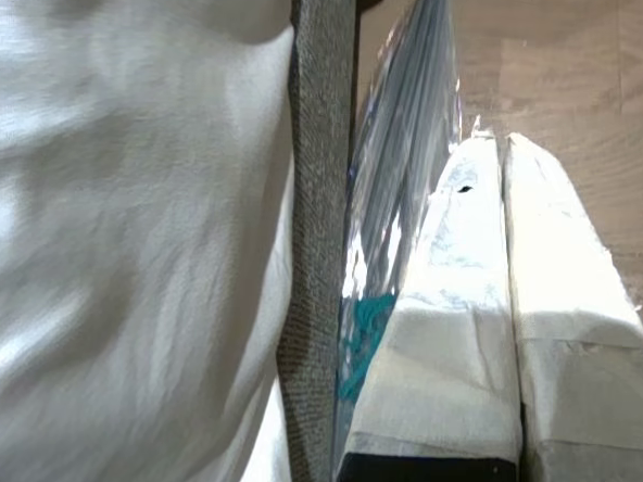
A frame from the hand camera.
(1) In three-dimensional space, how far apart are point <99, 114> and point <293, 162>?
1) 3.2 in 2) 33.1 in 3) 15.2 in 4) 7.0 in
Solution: 4
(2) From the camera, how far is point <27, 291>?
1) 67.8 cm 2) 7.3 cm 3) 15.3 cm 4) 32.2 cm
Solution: 3
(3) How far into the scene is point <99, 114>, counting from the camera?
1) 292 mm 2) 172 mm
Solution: 2
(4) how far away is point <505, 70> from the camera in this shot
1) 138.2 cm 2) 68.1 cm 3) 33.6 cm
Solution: 2
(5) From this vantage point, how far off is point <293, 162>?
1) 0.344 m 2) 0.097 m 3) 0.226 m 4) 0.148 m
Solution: 1
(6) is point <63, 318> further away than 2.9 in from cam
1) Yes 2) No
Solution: 1
